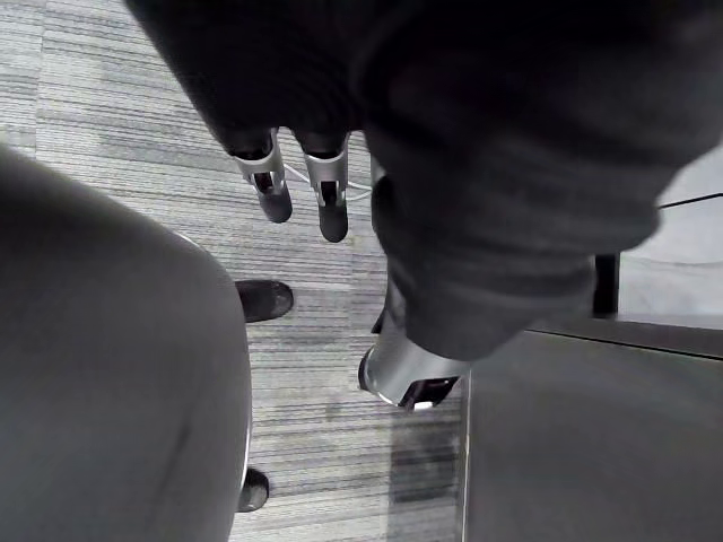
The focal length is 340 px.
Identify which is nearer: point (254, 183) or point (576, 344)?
point (254, 183)

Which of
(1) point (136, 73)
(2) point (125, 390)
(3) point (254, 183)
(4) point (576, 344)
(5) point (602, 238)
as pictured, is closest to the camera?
(5) point (602, 238)

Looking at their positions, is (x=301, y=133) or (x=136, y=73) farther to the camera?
(x=136, y=73)

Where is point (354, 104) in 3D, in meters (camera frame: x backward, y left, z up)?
(-0.069, 0.004, 0.036)

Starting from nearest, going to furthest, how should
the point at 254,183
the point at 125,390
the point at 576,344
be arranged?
the point at 125,390
the point at 254,183
the point at 576,344

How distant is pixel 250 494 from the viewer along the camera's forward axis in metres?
0.535

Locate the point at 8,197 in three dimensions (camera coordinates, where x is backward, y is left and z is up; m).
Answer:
(-0.080, 0.088, 0.021)

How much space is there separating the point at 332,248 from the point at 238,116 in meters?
0.503

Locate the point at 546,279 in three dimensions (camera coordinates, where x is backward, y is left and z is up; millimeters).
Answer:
(-65, -33, 1)

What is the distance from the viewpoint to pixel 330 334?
0.585 m

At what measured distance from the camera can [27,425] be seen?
0.236 feet

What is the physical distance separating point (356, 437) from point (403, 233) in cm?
60.8

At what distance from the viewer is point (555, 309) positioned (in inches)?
2.70

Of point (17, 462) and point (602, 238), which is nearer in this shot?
point (602, 238)

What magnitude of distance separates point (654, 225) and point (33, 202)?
0.455 ft

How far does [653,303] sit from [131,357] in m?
0.773

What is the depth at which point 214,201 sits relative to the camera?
529 mm

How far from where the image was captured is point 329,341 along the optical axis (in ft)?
1.918

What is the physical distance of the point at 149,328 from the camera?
0.106 metres

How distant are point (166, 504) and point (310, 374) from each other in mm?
476

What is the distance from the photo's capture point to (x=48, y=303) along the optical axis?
0.266ft

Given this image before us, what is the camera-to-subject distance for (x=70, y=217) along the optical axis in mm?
94

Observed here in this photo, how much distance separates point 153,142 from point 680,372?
0.636 meters
